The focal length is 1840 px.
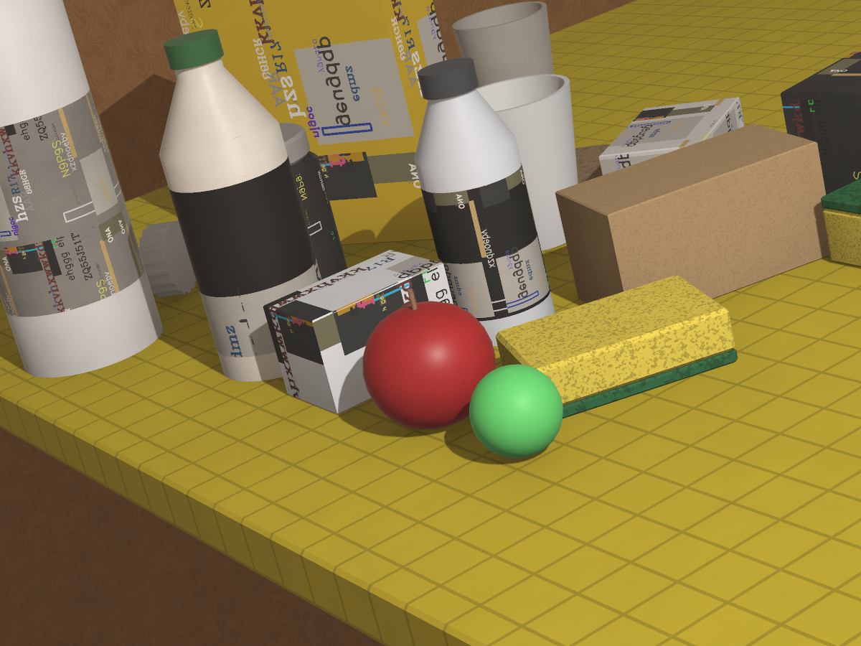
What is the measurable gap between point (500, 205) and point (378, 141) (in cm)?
22.9

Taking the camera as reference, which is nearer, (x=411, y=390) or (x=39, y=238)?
(x=411, y=390)

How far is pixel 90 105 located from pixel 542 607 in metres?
0.501

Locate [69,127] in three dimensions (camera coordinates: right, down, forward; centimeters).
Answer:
(-20.8, -11.3, 105.9)

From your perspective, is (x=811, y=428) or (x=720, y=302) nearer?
(x=811, y=428)

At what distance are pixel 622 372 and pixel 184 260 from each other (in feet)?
1.355

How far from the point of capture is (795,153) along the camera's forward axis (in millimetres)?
962

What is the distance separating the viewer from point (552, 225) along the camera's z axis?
1101 millimetres

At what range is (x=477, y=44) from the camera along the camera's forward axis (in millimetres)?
1273

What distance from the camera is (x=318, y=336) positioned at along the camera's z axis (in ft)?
3.038

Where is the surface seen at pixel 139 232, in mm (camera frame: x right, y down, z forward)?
(-216, -67, 1362)

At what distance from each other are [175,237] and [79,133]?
0.136 meters

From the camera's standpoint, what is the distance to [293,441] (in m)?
0.922

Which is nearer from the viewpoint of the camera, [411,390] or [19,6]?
[411,390]

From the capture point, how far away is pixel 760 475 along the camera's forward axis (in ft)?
2.523

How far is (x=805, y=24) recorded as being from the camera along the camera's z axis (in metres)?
1.475

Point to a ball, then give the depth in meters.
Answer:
(516, 411), 0.815 meters

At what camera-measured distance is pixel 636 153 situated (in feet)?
3.713
